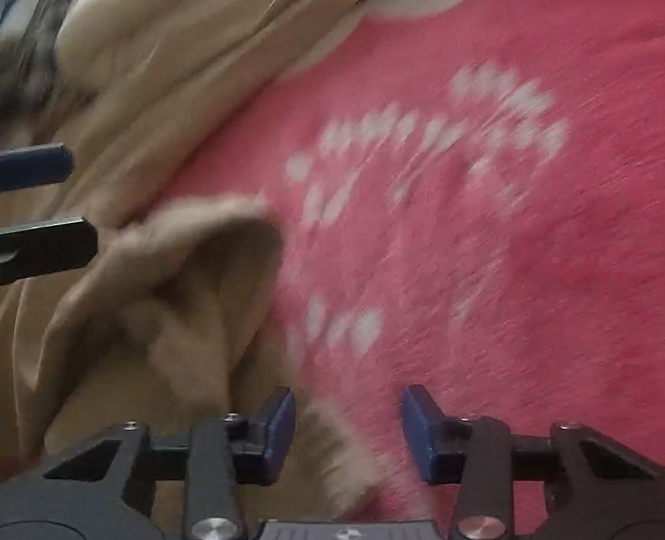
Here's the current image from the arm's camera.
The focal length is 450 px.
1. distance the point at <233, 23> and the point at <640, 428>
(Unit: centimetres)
39.5 centimetres
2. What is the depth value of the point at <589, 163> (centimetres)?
16.5 centimetres
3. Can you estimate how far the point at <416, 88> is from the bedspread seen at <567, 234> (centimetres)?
11.8 centimetres
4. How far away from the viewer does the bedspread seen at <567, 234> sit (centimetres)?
15.8 centimetres
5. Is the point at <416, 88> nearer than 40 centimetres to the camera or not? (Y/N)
Y
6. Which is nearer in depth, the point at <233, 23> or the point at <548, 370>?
the point at <548, 370>
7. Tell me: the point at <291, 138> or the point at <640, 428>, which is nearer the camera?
the point at <640, 428>
